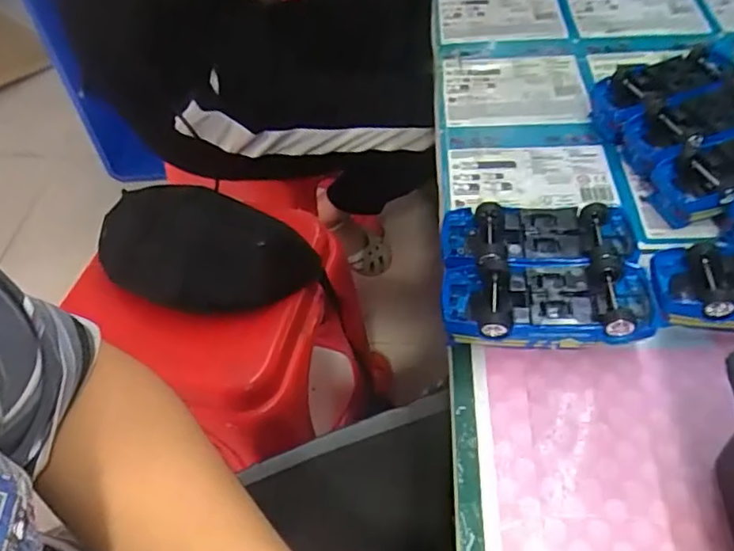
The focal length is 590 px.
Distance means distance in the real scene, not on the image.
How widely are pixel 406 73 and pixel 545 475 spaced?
1.952 feet

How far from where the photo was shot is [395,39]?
28.00 inches

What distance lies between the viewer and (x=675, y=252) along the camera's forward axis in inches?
16.49

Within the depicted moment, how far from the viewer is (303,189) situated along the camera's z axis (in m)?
1.114

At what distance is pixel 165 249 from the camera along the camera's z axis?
2.350 feet

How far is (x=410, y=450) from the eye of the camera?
0.466 m

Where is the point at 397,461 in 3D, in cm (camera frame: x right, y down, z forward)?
(2.4, 14.7, 46.3)

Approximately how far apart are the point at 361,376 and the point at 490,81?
498 mm

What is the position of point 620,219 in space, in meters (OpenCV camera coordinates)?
(0.187, -0.041, 0.434)

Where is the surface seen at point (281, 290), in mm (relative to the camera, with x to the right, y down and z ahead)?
(-106, 19, 726)

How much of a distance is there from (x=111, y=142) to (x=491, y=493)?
58.35 inches

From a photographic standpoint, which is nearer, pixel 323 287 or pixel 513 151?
pixel 513 151

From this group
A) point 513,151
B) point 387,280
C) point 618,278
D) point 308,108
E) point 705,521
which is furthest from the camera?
point 387,280

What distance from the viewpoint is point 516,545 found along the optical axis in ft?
1.045

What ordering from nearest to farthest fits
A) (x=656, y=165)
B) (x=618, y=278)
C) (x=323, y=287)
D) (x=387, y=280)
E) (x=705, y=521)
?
(x=705, y=521) → (x=618, y=278) → (x=656, y=165) → (x=323, y=287) → (x=387, y=280)

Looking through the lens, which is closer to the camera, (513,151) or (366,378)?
(513,151)

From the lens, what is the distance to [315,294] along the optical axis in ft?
2.407

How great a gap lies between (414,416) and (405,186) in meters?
0.612

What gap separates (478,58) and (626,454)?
47.7 cm

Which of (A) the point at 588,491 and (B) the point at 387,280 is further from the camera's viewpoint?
(B) the point at 387,280

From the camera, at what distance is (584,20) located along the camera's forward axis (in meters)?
0.748

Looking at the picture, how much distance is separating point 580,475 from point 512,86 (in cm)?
41.8

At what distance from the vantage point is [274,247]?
67.5 cm
